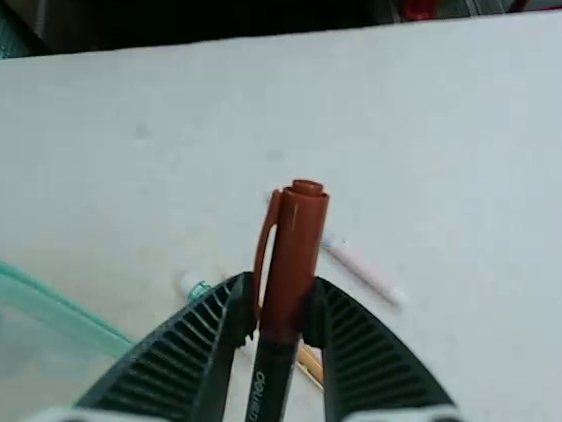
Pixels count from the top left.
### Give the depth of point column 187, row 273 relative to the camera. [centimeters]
About 36.4 cm.

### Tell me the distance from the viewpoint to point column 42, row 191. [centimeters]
About 38.9 cm.

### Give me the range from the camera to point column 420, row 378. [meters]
About 0.090 m.

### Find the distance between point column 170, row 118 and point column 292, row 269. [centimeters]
About 31.4 cm.

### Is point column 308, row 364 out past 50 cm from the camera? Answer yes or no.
No.

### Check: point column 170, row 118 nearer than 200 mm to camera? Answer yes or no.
No.

